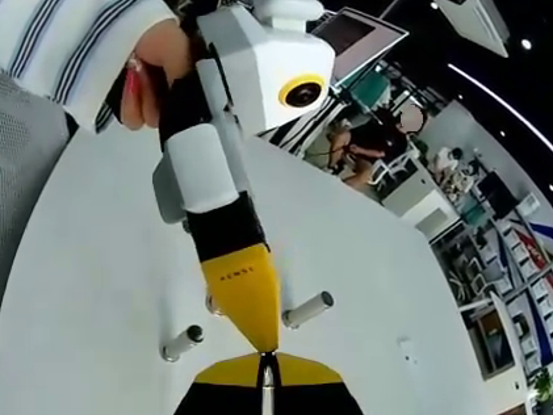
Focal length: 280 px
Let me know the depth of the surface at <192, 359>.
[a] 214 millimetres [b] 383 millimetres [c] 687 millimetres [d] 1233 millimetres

[a]

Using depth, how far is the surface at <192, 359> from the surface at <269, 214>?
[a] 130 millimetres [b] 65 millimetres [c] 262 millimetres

[c]

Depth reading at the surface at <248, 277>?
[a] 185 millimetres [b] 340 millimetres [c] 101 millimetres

[c]

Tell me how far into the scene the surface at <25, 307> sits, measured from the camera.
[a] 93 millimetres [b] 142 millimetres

[b]

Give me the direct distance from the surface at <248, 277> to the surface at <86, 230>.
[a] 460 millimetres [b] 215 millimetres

[b]

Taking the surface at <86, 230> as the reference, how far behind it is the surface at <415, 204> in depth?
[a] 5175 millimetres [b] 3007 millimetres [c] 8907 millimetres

[b]

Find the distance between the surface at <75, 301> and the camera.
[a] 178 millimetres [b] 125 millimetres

[a]

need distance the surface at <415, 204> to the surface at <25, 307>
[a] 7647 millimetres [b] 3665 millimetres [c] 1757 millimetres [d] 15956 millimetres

[b]

